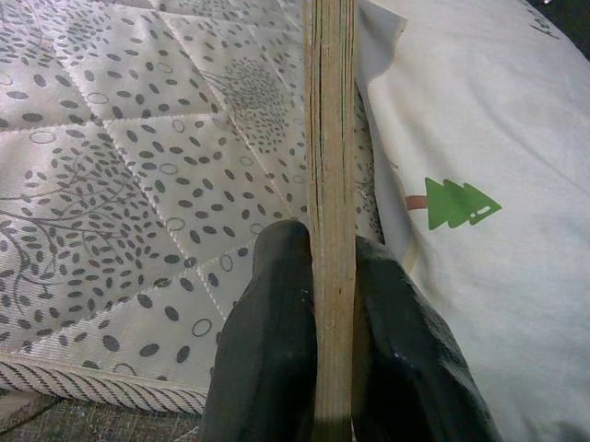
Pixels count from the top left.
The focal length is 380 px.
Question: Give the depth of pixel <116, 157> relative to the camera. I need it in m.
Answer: 0.207 metres

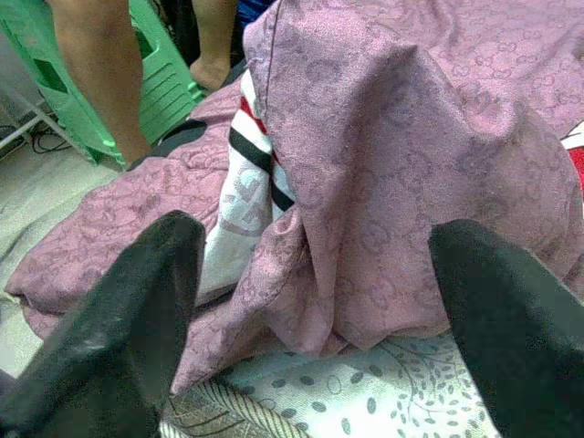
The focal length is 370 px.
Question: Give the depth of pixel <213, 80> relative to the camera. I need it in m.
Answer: 1.015 metres

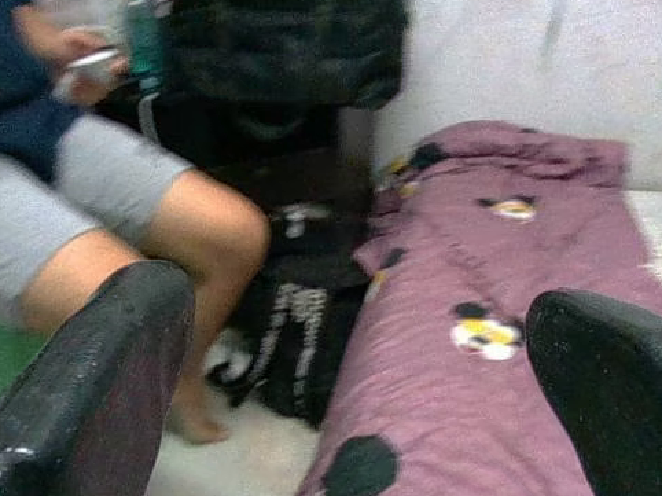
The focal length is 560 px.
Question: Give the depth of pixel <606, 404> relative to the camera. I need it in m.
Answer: 0.079 metres

